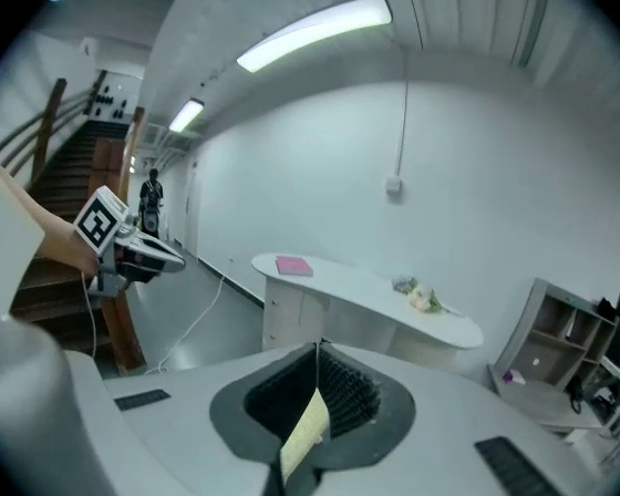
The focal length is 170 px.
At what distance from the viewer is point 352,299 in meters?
0.605

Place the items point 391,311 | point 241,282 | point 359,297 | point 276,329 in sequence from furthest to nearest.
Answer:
point 241,282 → point 276,329 → point 359,297 → point 391,311

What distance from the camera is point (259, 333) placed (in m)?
1.296

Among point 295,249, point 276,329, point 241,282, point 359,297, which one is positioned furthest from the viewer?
point 241,282

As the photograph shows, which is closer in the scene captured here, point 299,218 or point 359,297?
point 359,297

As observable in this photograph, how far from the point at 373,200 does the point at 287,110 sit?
4.199 ft

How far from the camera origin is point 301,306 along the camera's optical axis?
791mm

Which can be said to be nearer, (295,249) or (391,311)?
(391,311)

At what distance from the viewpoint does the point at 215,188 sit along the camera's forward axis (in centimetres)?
215.4

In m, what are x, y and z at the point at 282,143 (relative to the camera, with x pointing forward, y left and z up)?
(1.435, 0.262, 0.972)

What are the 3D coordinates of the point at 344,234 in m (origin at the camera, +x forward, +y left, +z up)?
(1.149, -0.242, 0.098)

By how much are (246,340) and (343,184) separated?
1394mm

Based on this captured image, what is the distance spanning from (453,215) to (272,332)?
121.8 centimetres

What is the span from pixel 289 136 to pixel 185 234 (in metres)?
2.825

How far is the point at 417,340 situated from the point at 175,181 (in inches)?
198.66

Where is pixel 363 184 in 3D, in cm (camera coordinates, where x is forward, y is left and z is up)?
(105.8, -35.3, 43.2)

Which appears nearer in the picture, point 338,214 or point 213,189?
point 338,214

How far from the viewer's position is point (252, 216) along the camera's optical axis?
1684 millimetres

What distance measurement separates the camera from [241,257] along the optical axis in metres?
1.836

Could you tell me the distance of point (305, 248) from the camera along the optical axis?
1341 mm

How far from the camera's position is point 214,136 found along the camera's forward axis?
7.346 ft

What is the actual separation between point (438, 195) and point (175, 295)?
2.476 metres

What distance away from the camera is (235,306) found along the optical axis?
162.8cm
